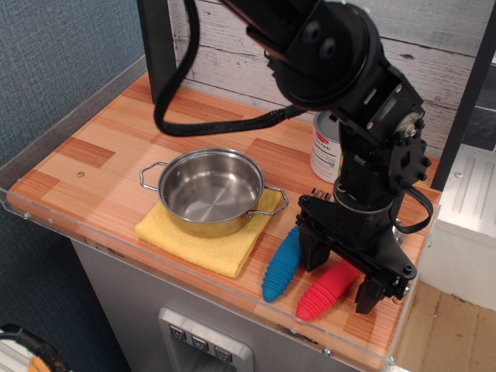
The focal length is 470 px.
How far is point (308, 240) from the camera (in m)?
0.37
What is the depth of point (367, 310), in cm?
35.8
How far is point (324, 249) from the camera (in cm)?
39.5
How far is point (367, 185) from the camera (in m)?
0.29
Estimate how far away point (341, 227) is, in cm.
33.4
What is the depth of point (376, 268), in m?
0.34
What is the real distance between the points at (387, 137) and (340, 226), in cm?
9.8
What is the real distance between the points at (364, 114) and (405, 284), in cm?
15.1
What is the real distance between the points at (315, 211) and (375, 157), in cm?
8.8
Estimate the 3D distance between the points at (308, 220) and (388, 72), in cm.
16.4
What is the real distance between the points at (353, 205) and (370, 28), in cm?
13.1
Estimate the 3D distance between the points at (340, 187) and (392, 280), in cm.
8.0
